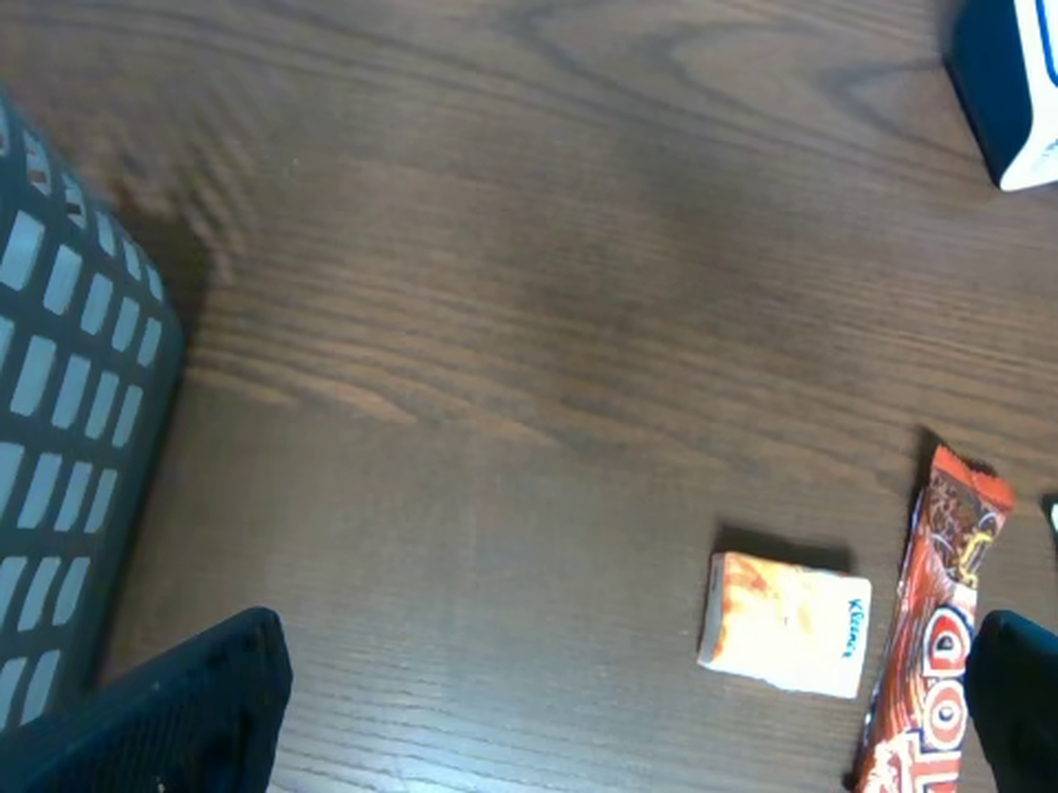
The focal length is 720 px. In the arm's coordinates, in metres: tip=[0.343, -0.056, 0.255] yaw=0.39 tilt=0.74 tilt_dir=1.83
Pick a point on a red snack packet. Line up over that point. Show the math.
Red snack packet: at (913, 736)
Where the gripper would land: (558, 613)
Offset right in the picture ~ 0.165 m
Offset up in the picture ~ -0.054 m
Picture right, in the arm's axes = (cos(yaw), sin(yaw)) = (cos(0.39), sin(0.39)) = (0.925, 0.380)
Picture up, in the arm's axes = (-sin(yaw), cos(yaw)) = (-0.380, 0.925)
Move = offset right * picture right + offset up * picture up = 0.165 * (0.925, 0.380) + (-0.054) * (-0.380, 0.925) = (0.173, 0.013) m
New position = tip + move = (0.343, -0.056) + (0.173, 0.013) = (0.516, -0.043) m
Length of the move = sqrt(0.173**2 + 0.013**2) = 0.173 m
Lined up to begin with (within 0.02 m)? 0.173 >= 0.02, so no
